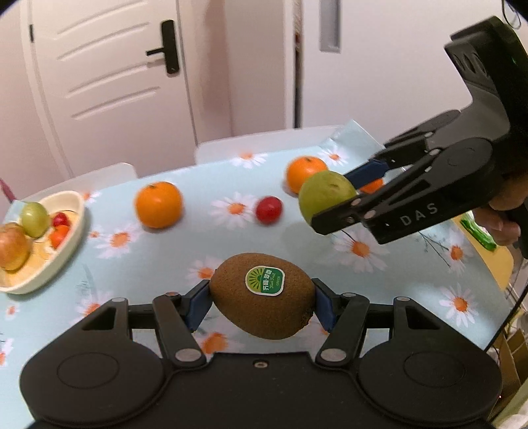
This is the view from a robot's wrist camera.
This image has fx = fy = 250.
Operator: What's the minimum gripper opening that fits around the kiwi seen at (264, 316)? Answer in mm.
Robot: 58 mm
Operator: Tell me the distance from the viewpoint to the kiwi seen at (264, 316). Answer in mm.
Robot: 117 mm
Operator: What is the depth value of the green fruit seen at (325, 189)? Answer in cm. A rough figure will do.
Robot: 19 cm
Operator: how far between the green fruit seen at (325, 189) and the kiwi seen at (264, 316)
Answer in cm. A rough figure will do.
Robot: 11 cm
